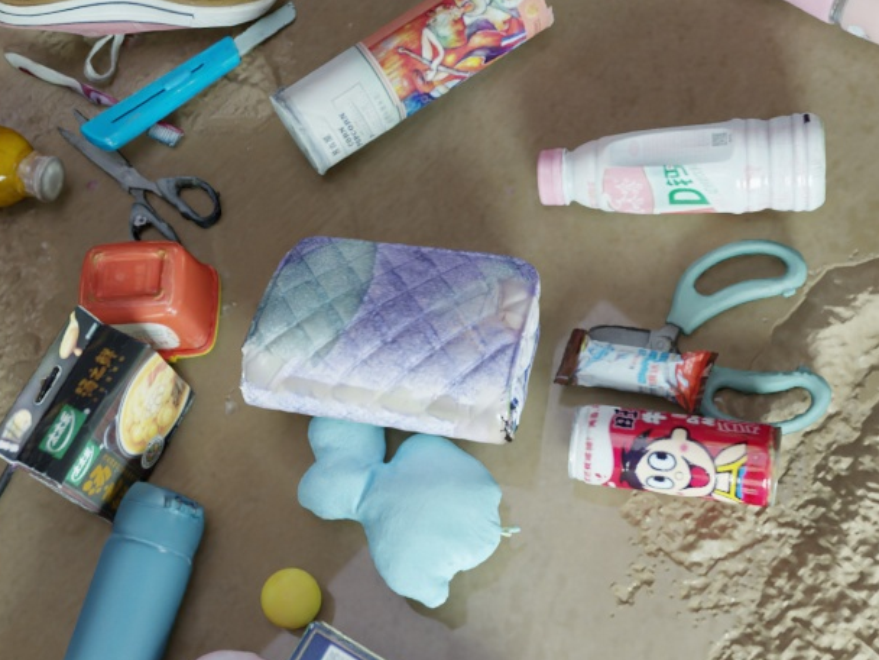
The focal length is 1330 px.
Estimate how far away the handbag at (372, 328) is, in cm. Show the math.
Edge pixels: (255, 311), (535, 357)
Actual span across the view ≈ 19.6 cm
Apparent span = √((535 - 255)² + (357 - 311)²) = 284 px
Depth = focal length · actual span / apparent span = 1330 · 19.6 / 284 = 91.8 cm
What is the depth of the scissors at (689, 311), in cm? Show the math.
Edge pixels: (560, 376), (823, 378)
Actual span across the view ≈ 18.1 cm
Apparent span = √((823 - 560)² + (378 - 376)²) = 263 px
Depth = focal length · actual span / apparent span = 1330 · 18.1 / 263 = 91.5 cm
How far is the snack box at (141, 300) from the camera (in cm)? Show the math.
Edge pixels: (78, 299), (220, 299)
Actual span across the view ≈ 10.4 cm
Apparent span = 220 - 78 = 142 px
Depth = focal length · actual span / apparent span = 1330 · 10.4 / 142 = 97.4 cm
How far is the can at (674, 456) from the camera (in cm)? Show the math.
Edge pixels: (570, 441), (773, 467)
Actual span across the view ≈ 13.4 cm
Apparent span = √((773 - 570)² + (467 - 441)²) = 205 px
Depth = focal length · actual span / apparent span = 1330 · 13.4 / 205 = 86.9 cm
